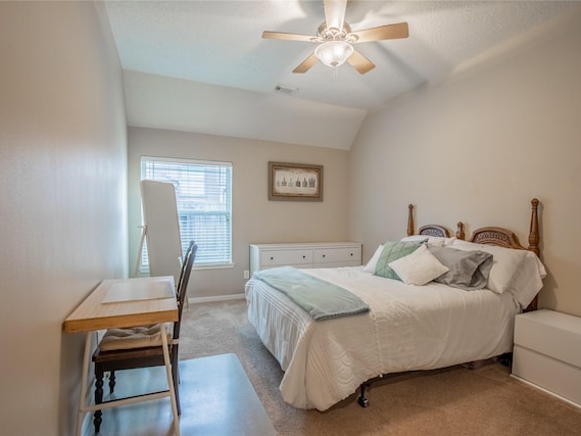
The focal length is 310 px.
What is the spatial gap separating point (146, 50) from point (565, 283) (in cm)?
412

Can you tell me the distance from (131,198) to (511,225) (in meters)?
4.18

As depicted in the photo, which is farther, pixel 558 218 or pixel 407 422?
pixel 558 218

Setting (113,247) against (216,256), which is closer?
(113,247)

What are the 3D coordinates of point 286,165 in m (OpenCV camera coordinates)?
(-0.06, -0.80, 4.71)

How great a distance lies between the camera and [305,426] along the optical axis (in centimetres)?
181

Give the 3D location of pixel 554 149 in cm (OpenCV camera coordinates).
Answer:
(214, -55, 244)

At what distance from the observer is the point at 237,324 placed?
3450 mm

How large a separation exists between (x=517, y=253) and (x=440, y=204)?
105cm

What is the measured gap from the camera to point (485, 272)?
2.50 metres

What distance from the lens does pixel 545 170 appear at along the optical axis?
8.18ft

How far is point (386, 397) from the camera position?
209 cm

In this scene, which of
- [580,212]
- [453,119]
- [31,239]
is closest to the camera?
[31,239]

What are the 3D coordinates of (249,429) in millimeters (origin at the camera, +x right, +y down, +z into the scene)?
(-239, 1241, 1814)

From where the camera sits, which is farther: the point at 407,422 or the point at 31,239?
the point at 407,422

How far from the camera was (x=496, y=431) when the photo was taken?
175 centimetres

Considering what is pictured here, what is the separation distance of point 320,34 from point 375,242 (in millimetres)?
2976

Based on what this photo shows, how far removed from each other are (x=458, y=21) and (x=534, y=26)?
2.13ft

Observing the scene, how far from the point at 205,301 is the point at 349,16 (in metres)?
3.68

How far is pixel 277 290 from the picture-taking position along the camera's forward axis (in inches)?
98.7

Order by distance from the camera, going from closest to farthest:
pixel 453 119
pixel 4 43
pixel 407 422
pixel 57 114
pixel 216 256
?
pixel 4 43 → pixel 57 114 → pixel 407 422 → pixel 453 119 → pixel 216 256

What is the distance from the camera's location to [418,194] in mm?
3695

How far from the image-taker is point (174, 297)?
1.77 meters
